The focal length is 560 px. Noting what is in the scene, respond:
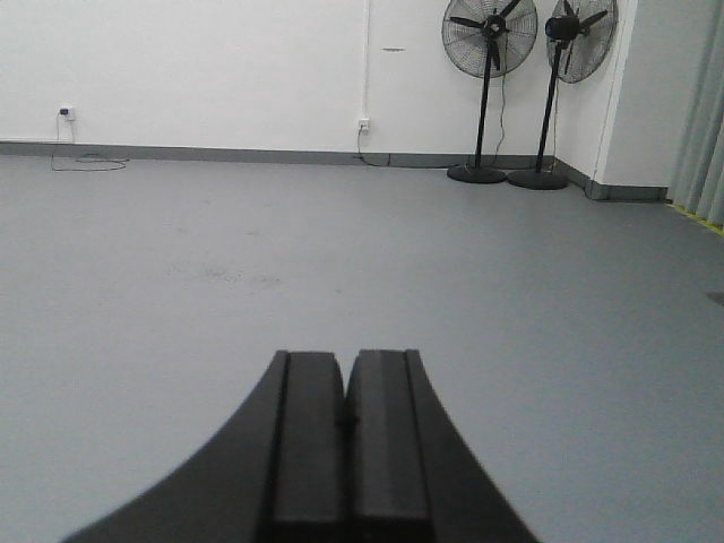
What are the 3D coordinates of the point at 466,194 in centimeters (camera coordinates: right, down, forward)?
(70.2, -31.7, 340.3)

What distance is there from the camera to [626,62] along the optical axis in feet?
9.981

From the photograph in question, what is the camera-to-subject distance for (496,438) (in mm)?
1413

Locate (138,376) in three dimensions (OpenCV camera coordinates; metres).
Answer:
(-0.602, 0.369, 1.599)

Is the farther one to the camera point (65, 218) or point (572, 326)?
point (65, 218)

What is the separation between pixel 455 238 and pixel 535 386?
3.858ft

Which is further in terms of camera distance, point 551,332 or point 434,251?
point 434,251

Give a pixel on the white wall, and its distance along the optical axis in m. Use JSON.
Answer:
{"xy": [203, 69], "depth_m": 3.771}

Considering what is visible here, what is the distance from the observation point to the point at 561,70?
355.9cm

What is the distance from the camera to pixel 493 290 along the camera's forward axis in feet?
7.203

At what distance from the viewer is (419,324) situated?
192.5 cm

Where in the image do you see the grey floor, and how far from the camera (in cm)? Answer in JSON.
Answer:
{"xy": [225, 259], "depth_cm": 237.9}

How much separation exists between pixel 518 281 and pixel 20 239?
2.191 meters

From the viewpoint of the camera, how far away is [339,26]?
12.043 feet

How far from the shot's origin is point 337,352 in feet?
5.593

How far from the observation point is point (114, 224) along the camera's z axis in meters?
2.752

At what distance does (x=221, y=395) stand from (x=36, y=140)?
10.651ft

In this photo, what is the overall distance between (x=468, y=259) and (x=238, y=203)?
53.12 inches

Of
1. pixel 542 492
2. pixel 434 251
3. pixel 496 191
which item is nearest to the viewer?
pixel 542 492
